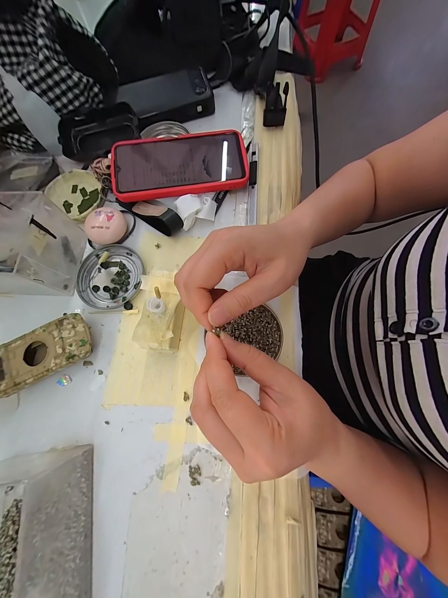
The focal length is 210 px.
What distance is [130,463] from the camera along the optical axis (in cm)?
20.3

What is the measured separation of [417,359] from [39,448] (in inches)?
14.26

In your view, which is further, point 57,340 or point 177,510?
point 57,340

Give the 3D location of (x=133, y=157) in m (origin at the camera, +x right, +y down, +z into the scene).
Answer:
(-0.113, -0.176, 0.264)

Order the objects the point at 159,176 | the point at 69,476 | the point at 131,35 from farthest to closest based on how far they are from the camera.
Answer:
the point at 131,35, the point at 159,176, the point at 69,476

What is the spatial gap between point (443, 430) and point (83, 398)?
1.040 ft

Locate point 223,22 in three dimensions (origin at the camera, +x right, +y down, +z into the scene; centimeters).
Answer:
(-0.1, -45.1, 34.5)

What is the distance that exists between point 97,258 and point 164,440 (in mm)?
222

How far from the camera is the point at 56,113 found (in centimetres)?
29.1

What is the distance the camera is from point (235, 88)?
1.091ft

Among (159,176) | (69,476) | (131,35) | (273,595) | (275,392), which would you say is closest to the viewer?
(275,392)

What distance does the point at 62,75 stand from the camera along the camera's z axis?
26.7 cm

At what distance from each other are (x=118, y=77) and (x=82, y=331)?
1.267ft

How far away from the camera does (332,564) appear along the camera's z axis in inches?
15.03

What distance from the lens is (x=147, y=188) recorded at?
259mm

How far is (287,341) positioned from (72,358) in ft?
0.723

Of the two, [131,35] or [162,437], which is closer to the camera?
[162,437]

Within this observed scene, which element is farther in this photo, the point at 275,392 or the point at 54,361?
the point at 54,361

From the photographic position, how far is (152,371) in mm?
225

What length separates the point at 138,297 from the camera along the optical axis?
0.246 m

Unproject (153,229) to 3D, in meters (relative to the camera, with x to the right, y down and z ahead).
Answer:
(-0.090, -0.089, 0.270)

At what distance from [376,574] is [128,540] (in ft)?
1.601

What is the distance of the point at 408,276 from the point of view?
195mm
